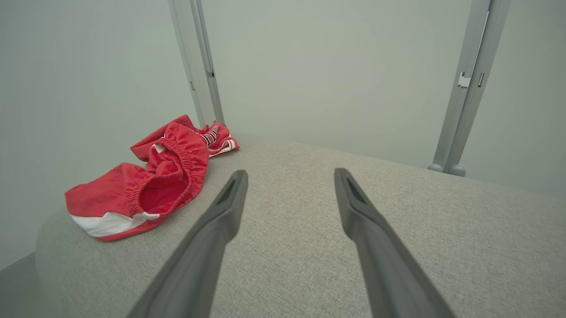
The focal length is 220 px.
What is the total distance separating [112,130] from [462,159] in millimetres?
1108

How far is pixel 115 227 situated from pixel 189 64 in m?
0.833

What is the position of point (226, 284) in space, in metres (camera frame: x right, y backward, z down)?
(-0.059, -0.221, 0.130)

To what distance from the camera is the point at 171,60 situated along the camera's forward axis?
86.6cm

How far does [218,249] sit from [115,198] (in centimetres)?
33.0

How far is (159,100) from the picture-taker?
2.816ft

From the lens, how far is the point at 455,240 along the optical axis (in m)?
0.238

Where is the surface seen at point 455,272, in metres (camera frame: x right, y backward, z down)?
(0.166, -0.205, 0.111)

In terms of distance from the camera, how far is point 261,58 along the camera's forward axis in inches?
32.34

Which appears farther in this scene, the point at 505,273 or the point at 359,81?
the point at 359,81

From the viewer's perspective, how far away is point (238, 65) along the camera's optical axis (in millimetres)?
902

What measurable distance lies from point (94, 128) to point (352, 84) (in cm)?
85.1

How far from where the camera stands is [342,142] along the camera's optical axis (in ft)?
2.532

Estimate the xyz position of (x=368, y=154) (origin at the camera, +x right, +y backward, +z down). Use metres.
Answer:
(0.283, -0.730, -0.011)

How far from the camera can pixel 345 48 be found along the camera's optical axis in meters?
0.638

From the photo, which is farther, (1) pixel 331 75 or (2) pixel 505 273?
(1) pixel 331 75

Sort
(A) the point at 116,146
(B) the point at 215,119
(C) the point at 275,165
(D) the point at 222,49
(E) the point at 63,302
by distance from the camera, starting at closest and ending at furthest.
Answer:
(E) the point at 63,302 < (C) the point at 275,165 < (A) the point at 116,146 < (D) the point at 222,49 < (B) the point at 215,119

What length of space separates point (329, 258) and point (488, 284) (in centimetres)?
14.6

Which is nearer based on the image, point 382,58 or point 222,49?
point 382,58

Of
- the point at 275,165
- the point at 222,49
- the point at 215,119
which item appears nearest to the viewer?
the point at 275,165

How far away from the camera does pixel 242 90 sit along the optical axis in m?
0.945

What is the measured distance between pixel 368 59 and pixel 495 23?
0.903ft

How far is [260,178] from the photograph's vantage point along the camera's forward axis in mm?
377
